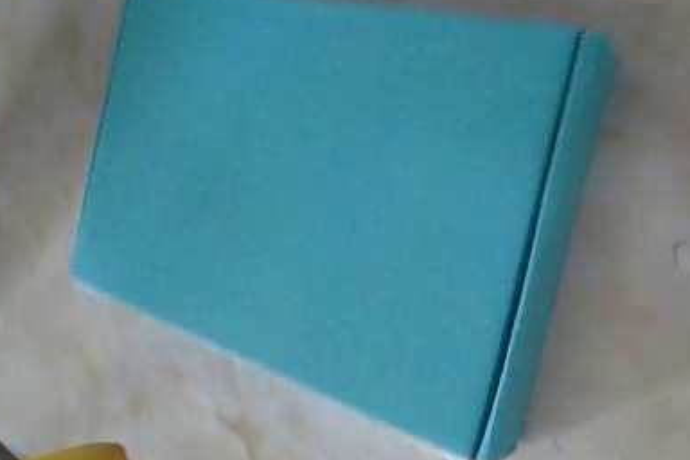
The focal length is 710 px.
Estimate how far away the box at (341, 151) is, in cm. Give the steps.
Physical size ~ 12.6 cm
Endpoints: (289, 378), (376, 3)
Size in the image = sqrt((376 - 289)**2 + (378 - 3)**2) = 385 px
Distance from the camera = focal length * physical size / size in the image = 710 * 12.6 / 385 = 23.2 cm
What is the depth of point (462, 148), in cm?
21.0
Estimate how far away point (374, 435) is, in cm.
25.4
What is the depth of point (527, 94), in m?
0.202
